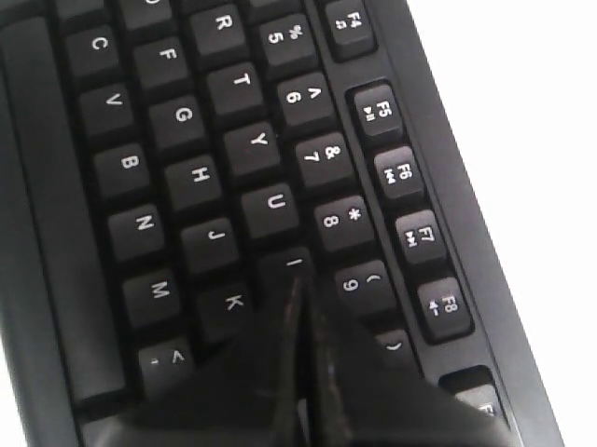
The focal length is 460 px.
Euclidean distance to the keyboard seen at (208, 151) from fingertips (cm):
5.9
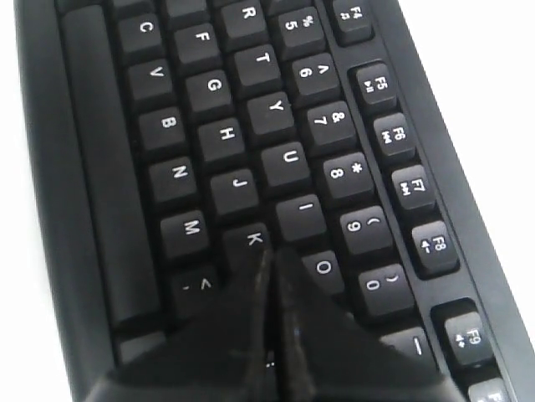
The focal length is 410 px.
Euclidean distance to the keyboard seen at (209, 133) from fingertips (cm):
6.1
